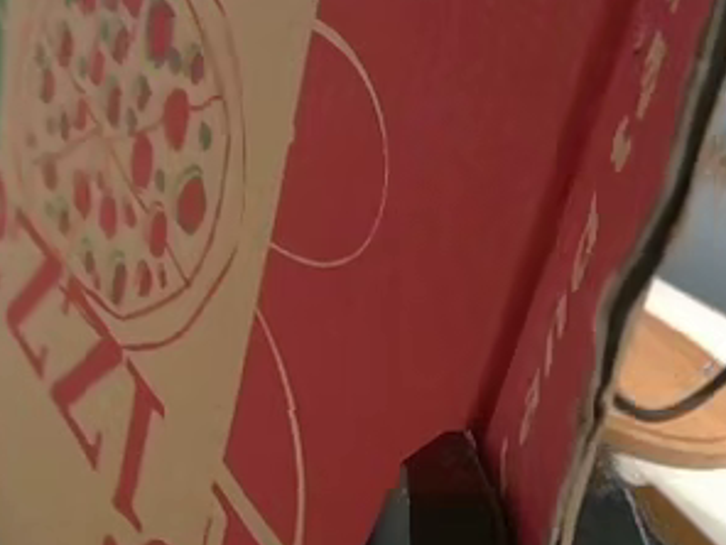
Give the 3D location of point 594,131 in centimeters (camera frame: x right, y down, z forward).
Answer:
(2.1, -1.3, 8.8)

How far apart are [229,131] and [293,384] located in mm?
41

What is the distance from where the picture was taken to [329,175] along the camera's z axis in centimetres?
12.3

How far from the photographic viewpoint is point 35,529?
22.1cm

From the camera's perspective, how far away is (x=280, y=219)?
133 mm

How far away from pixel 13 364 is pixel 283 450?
0.124 m

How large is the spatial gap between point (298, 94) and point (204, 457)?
0.057 metres

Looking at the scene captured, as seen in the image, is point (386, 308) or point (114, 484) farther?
point (114, 484)

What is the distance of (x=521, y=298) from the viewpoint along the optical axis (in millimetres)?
94

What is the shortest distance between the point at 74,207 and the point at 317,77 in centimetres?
8.7

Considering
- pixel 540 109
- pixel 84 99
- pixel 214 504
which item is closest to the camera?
pixel 540 109

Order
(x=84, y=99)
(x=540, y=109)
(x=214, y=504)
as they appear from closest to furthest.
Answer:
(x=540, y=109) < (x=214, y=504) < (x=84, y=99)

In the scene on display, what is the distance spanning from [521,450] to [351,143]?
0.050 metres

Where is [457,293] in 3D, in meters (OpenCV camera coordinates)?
(0.010, 0.002, 0.101)

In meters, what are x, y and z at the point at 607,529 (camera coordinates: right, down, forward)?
(0.019, 0.020, 0.073)

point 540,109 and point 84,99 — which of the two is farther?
point 84,99

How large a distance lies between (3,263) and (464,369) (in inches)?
6.56

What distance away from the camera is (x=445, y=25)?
0.106 m

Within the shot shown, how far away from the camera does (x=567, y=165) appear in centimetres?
9.0

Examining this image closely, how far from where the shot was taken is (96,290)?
18.7 centimetres

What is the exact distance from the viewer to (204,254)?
0.151 m

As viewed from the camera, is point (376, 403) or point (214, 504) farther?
point (214, 504)

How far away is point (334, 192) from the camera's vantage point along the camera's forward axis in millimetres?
122
